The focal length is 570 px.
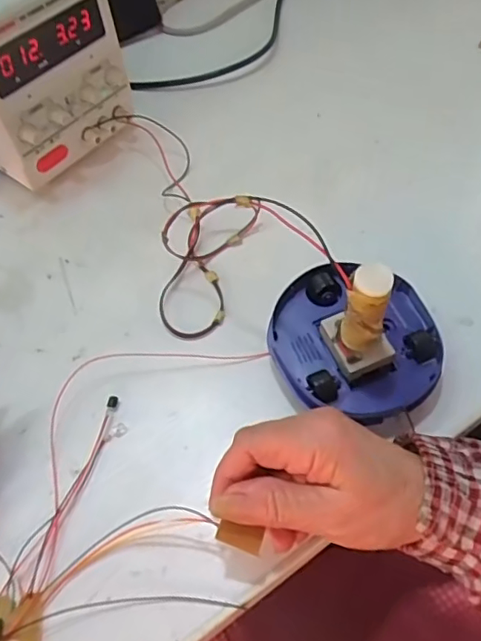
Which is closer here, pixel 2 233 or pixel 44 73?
pixel 44 73

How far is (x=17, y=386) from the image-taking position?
0.397 meters

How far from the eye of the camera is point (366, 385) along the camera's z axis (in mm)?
367

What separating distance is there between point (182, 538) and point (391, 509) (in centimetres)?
12.4

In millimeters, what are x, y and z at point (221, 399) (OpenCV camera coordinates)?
(-13, 52, 383)

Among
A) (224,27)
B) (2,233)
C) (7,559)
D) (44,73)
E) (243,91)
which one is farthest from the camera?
(224,27)

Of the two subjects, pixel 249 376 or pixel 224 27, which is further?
pixel 224 27

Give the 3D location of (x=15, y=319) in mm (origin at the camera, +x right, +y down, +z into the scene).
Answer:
(-168, -2, 428)

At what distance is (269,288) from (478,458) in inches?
7.26

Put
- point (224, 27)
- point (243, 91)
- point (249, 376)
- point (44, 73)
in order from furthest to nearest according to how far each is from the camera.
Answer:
point (224, 27) > point (243, 91) > point (44, 73) > point (249, 376)

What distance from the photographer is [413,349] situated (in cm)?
36.6

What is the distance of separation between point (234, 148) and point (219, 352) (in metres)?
0.207

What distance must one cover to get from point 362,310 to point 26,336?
0.247m

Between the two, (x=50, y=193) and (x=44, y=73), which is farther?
(x=50, y=193)

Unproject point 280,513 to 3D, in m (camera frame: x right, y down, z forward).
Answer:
(0.020, 0.095, 0.291)

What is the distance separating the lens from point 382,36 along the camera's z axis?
58.6 centimetres

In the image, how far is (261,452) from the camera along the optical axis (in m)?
0.295

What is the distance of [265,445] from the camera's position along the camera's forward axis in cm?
29.5

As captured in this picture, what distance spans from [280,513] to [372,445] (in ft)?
0.188

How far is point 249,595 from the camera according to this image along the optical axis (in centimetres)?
31.9

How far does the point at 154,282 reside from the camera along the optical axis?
0.434 meters

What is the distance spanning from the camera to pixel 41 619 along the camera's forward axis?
1.026 feet

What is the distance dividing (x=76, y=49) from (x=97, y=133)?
0.074m
